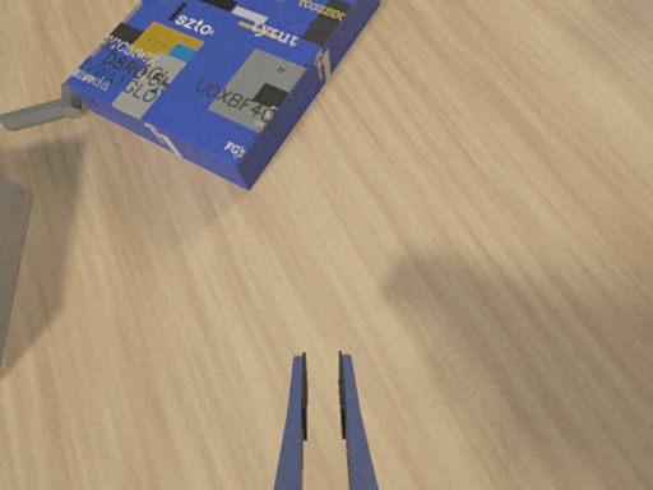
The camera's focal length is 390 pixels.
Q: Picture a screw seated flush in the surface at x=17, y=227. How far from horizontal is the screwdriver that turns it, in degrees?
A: 0°
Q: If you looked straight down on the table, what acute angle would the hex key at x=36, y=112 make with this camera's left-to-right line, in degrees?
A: 14°
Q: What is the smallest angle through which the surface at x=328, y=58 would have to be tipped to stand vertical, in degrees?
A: 0°
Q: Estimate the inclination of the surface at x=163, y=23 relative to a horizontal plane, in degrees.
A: 0°
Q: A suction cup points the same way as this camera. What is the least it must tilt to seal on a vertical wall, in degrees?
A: 69°
